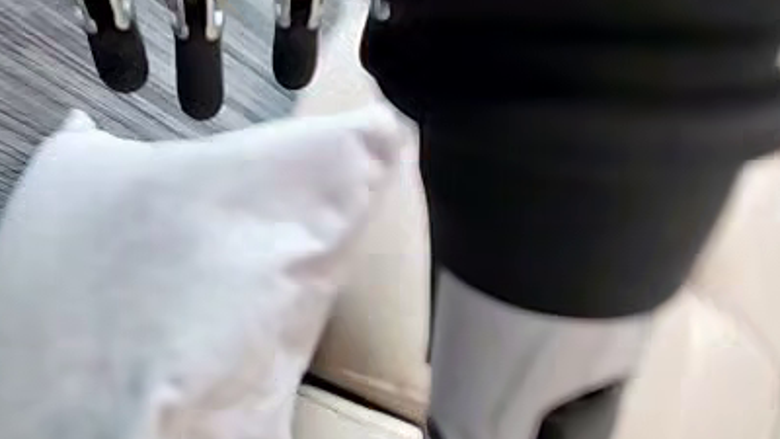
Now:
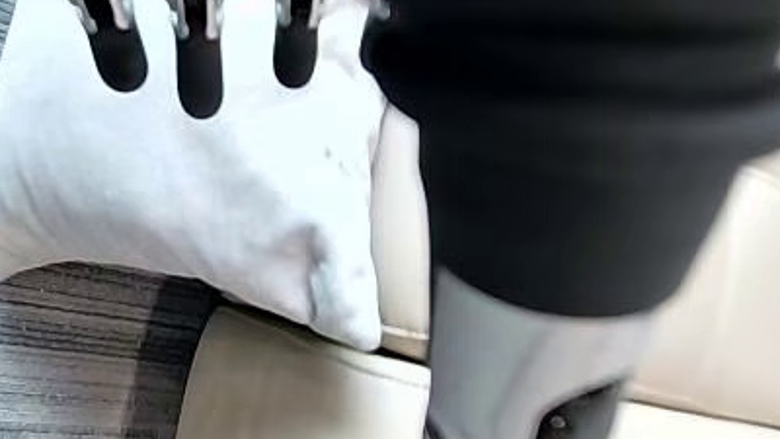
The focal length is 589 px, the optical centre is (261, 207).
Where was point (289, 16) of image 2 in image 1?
on the gripper
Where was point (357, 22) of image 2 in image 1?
hidden
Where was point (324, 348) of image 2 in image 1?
[316, 388]
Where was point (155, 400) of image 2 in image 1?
hidden
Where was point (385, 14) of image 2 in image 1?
on the gripper
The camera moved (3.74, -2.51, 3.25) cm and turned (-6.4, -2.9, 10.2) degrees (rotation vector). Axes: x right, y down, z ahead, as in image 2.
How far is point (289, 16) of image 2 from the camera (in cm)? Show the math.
Match in image 1: it moves with the camera, so can't triangulate
Estimated depth ≈ 16.3 cm
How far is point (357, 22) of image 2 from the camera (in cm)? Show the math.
Match in image 1: hidden, so can't triangulate
Estimated depth ≈ 35.6 cm
